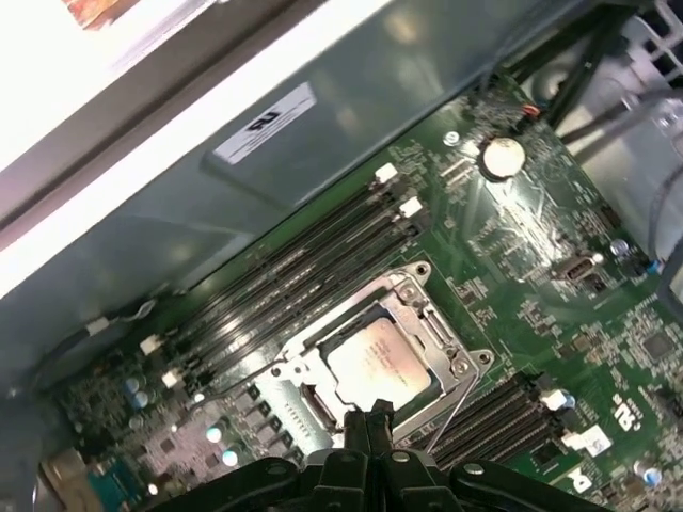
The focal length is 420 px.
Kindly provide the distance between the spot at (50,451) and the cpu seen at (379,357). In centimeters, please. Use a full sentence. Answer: Between the spot at (50,451) and the cpu seen at (379,357), the distance is 17.5 cm.
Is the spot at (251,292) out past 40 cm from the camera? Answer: No
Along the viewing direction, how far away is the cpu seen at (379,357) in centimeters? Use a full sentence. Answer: The camera is separated from the cpu seen at (379,357) by 21.5 cm.
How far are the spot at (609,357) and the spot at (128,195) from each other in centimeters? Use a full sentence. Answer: The vector from the spot at (609,357) to the spot at (128,195) has a length of 23.3 cm.
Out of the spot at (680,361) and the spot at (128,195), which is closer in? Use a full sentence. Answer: The spot at (680,361) and the spot at (128,195) differ in depth, and the closer of them is the spot at (128,195).
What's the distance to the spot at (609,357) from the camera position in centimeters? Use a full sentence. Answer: The estimated depth of the spot at (609,357) from the camera is 21.5 cm.
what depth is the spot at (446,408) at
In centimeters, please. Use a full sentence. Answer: The depth at the spot at (446,408) is 21.9 cm.
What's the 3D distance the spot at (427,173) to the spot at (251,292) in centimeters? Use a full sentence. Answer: The direct distance between the spot at (427,173) and the spot at (251,292) works out to 11.2 cm.
